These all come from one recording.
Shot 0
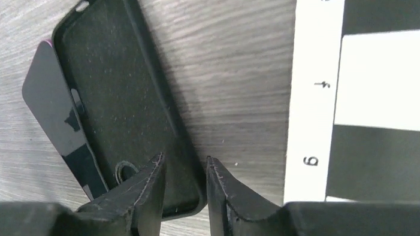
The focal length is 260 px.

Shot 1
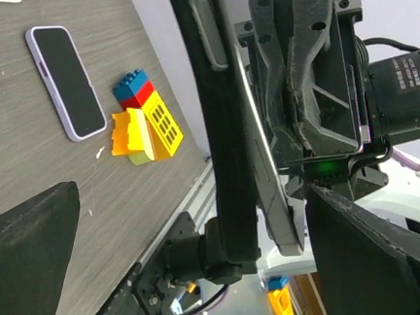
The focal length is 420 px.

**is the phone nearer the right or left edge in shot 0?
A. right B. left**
B

